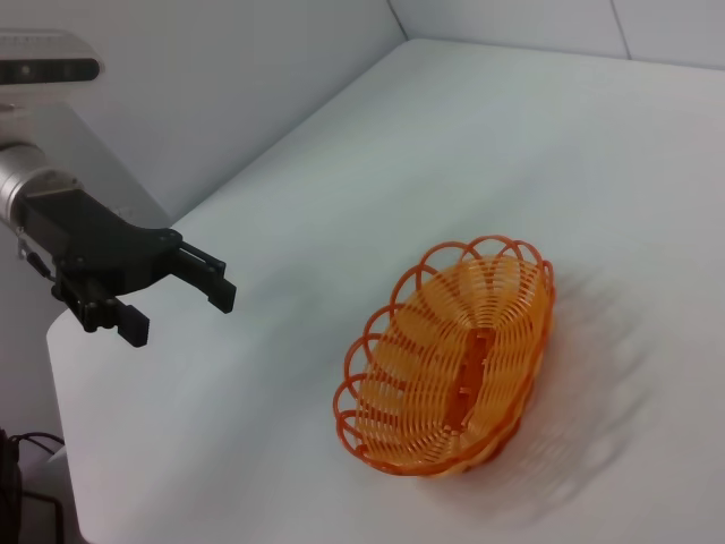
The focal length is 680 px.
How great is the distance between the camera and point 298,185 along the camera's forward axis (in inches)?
30.25

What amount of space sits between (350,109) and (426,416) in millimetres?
526

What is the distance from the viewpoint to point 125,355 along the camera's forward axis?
0.687 metres

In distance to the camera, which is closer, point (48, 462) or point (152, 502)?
point (152, 502)

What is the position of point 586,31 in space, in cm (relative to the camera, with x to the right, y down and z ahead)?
(19.5, -21.9, 62.6)

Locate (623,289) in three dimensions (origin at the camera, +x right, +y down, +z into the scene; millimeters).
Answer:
(154, 10, 418)

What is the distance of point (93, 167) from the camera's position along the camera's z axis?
2.765ft

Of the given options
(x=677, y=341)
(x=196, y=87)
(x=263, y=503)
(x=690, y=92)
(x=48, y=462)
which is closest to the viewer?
(x=677, y=341)

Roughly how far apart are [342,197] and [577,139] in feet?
0.789

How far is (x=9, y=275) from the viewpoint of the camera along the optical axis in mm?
1198

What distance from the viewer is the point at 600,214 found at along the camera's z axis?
0.477m

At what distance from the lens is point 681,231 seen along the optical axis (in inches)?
16.85

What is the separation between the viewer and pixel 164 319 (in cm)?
70.1

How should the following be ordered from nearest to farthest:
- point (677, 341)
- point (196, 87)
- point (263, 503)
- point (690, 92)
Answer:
point (677, 341) < point (263, 503) < point (690, 92) < point (196, 87)

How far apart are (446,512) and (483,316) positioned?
13.6cm

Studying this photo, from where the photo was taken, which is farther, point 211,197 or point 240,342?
point 211,197

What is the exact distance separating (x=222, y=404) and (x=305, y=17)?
1.725ft

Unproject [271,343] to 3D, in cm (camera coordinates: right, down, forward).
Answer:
(-8.2, 5.9, 57.1)

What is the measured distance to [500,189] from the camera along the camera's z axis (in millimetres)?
562

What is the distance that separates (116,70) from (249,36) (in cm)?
16.1

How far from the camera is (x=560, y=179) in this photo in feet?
1.738

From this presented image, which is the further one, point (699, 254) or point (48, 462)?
point (48, 462)

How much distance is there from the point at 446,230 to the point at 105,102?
1.527 feet
